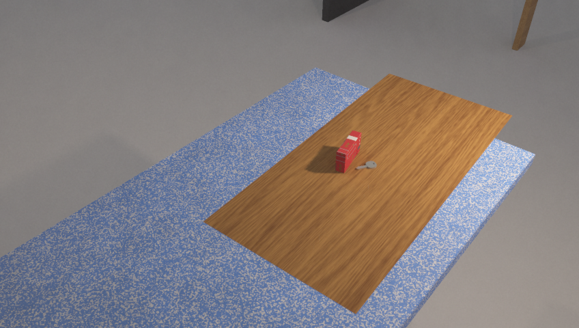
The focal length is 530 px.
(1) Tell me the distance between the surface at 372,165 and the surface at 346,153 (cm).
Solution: 7 cm.
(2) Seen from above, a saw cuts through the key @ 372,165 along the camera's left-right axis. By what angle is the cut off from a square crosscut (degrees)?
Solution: 70 degrees.
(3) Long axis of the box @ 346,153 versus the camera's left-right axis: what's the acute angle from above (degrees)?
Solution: 62 degrees.
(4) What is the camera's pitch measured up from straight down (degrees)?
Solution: 51 degrees.
